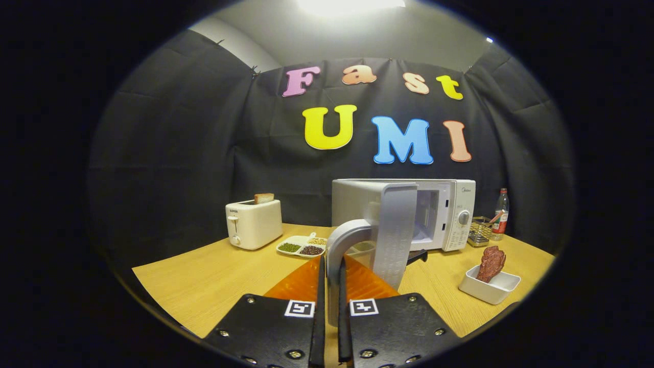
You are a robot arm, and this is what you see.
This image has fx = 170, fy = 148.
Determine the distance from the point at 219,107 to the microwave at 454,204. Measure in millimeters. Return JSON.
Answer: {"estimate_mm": 1228}
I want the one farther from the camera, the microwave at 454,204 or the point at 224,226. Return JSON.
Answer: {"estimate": "point at 224,226"}
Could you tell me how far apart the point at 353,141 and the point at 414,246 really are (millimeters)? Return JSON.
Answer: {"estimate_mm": 648}
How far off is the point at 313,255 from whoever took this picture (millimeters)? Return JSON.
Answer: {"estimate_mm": 430}
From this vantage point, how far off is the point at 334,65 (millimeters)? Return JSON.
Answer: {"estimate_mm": 884}
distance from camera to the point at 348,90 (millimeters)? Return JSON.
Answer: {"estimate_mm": 855}
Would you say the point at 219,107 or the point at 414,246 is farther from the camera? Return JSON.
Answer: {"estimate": "point at 219,107"}
